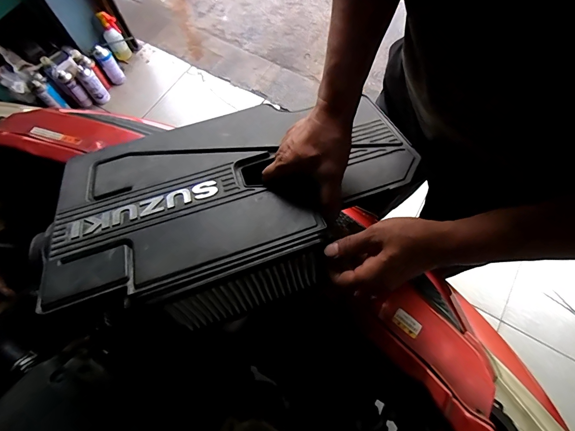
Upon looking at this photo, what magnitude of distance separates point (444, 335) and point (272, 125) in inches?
15.73

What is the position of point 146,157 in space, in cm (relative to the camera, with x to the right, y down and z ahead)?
(-20.6, -8.6, 53.2)

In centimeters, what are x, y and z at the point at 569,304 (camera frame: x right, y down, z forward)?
(98.4, 30.9, 120.9)

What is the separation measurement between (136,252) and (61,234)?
10.8cm

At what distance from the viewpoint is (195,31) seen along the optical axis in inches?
70.13

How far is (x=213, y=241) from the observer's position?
418mm

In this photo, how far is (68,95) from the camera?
4.877 ft

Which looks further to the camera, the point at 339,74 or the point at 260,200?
the point at 260,200

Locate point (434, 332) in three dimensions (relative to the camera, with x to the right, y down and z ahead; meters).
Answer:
(0.216, 0.172, 0.519)

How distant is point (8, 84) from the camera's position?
143.3 cm

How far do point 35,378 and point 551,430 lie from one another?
0.69m

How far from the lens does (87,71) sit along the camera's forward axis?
1.48m

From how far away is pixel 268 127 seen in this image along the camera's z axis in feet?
1.73

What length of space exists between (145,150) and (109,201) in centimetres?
10.2

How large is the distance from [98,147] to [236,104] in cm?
103.1

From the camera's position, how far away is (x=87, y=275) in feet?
1.34

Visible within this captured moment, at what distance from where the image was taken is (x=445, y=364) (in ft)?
1.61

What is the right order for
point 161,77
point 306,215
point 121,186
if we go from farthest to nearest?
point 161,77
point 121,186
point 306,215

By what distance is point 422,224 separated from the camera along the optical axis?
14.27 inches

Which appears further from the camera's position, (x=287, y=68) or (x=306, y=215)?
(x=287, y=68)

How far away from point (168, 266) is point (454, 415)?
392 mm

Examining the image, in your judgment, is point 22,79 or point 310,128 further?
point 22,79

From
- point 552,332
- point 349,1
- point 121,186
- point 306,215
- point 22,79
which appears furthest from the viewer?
point 22,79
